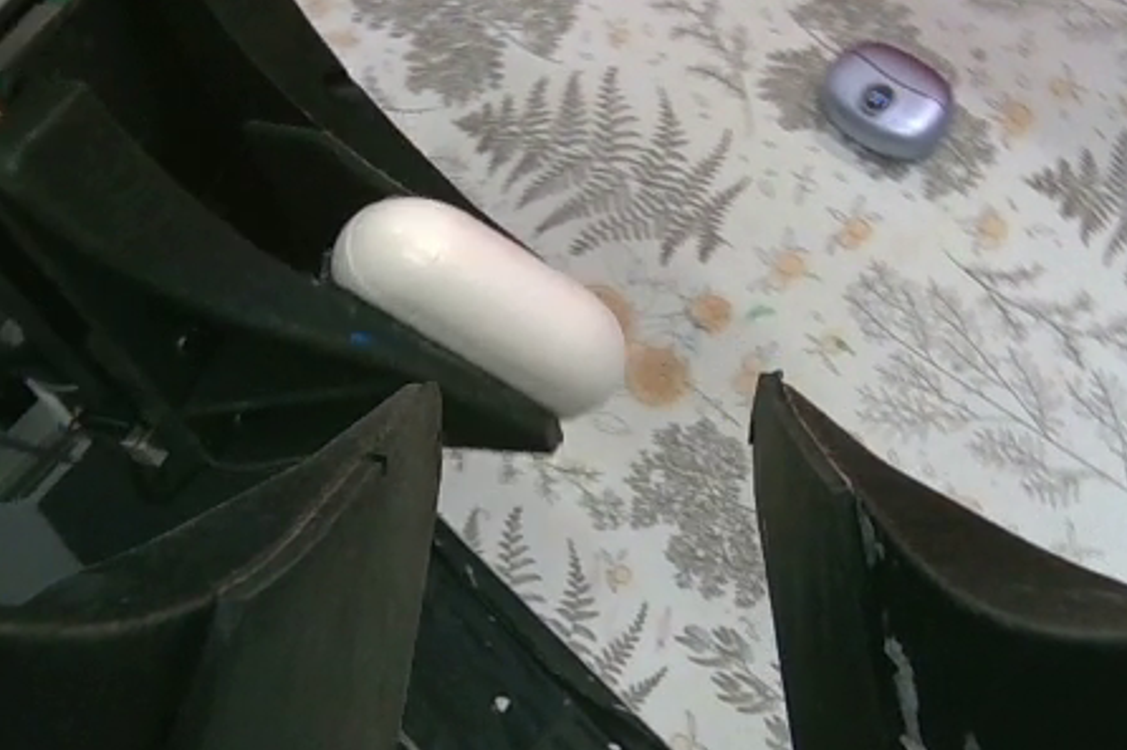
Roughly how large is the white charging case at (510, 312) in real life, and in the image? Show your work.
Real span ~ 6.6 cm
Endpoints: (352, 219), (623, 380)
Span in pixels = sqrt((623 - 352)**2 + (380 - 219)**2) = 315 px
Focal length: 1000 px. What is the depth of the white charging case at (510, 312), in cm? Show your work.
Depth = focal length * real span / span in pixels = 1000 * 6.6 / 315 = 21.0 cm
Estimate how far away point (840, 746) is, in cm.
9.3
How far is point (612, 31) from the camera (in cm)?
52.9
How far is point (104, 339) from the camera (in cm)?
18.9
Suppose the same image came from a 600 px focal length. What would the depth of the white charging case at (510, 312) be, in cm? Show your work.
Depth = focal length * real span / span in pixels = 600 * 6.6 / 315 = 12.6 cm
